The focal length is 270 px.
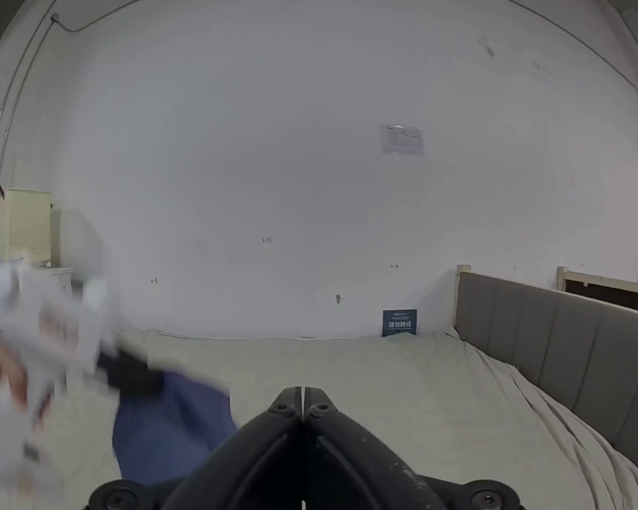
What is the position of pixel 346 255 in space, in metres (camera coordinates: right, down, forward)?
(0.131, 0.001, 1.246)

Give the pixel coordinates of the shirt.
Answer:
(170, 430)

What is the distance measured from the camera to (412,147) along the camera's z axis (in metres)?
1.233

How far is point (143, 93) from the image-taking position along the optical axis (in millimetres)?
1209

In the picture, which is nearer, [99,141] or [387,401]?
[387,401]

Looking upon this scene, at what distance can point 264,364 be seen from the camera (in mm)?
878

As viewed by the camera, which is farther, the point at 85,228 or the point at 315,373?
the point at 85,228

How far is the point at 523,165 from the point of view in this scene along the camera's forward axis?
1226mm

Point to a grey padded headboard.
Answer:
(577, 352)

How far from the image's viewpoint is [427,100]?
122.1cm

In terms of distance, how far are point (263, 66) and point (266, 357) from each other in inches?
57.58

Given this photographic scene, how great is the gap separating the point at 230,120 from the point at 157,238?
72.7 centimetres

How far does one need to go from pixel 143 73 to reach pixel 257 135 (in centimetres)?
99.6

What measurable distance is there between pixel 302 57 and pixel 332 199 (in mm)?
843

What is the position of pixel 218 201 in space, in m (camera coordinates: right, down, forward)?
(-0.492, -0.269, 1.237)

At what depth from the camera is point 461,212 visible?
1241 mm

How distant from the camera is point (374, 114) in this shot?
4.021ft

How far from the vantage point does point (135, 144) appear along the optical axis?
1.222m

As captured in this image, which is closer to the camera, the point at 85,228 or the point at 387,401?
the point at 387,401
